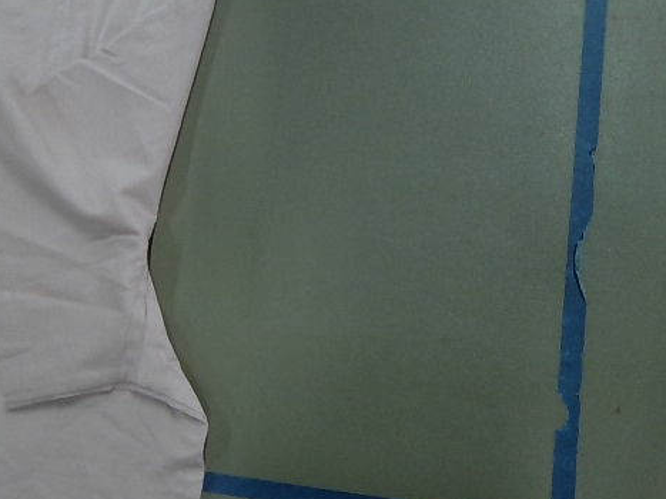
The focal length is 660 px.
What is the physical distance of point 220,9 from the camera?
1.198 ft

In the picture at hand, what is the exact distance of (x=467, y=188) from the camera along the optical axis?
32.2 cm

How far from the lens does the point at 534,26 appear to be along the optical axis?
33.0 centimetres

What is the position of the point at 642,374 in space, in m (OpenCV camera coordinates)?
(0.138, 0.056, 0.293)

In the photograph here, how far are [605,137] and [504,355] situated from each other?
114mm

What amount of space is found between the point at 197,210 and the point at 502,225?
0.156 m

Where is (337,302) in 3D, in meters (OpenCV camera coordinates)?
(0.002, 0.026, 0.324)

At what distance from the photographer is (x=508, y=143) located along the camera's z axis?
0.322 metres

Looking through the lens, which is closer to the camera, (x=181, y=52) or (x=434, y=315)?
(x=434, y=315)

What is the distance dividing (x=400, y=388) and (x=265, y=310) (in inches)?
3.03

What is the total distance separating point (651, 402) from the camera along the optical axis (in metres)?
0.291

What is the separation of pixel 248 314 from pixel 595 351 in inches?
6.50

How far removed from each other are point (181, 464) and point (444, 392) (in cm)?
13.4

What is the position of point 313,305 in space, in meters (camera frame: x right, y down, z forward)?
(-0.010, 0.028, 0.326)

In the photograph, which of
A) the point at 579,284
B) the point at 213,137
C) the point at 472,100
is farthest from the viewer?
the point at 213,137

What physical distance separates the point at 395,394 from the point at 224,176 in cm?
14.3

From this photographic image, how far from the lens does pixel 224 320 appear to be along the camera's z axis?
0.334 m

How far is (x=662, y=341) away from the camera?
0.294 m

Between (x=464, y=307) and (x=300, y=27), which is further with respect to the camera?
(x=300, y=27)

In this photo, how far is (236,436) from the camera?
322 millimetres

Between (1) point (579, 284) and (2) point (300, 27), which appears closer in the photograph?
(1) point (579, 284)

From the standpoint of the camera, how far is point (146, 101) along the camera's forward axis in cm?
36.3

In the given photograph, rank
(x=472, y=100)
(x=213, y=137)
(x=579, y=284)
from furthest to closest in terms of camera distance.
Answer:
(x=213, y=137)
(x=472, y=100)
(x=579, y=284)
